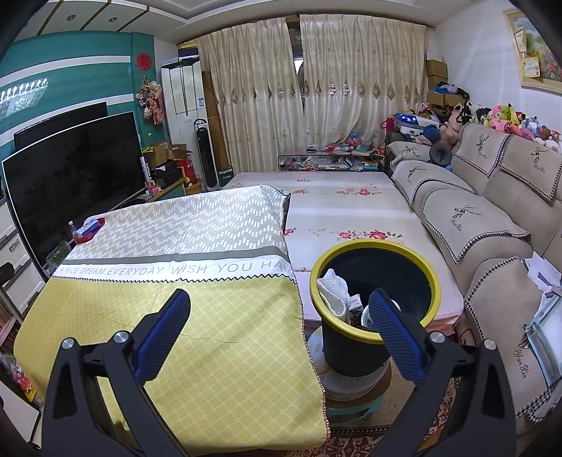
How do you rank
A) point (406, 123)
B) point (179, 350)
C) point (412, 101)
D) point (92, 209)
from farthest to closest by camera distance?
point (412, 101) > point (406, 123) > point (92, 209) > point (179, 350)

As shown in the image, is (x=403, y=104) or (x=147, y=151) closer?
(x=147, y=151)

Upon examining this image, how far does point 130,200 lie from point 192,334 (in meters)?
2.04

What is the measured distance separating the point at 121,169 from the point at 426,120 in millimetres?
3074

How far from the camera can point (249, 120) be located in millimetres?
2688

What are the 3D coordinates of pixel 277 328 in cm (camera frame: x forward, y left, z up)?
(23.2, 0.3, -11.4)

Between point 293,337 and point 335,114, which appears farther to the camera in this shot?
point 335,114

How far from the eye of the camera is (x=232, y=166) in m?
3.03

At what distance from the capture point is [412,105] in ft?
6.94

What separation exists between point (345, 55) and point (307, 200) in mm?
1998

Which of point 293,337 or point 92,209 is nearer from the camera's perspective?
point 293,337

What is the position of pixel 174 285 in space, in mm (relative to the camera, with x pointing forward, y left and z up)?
(302, 165, -87)

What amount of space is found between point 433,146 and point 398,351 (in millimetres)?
2253

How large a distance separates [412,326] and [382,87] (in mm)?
2994

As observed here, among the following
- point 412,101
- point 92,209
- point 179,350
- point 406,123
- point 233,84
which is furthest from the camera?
point 233,84

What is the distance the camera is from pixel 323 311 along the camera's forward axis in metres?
0.29

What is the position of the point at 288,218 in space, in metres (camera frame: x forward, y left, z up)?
(1.545, -0.056, 0.074)

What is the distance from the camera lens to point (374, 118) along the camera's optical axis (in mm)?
2376

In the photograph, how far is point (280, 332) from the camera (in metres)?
0.23

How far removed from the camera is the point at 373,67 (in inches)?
78.28

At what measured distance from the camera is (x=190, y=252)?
373mm

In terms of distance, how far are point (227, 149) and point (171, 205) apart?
2.65 m

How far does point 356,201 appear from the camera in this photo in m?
1.70
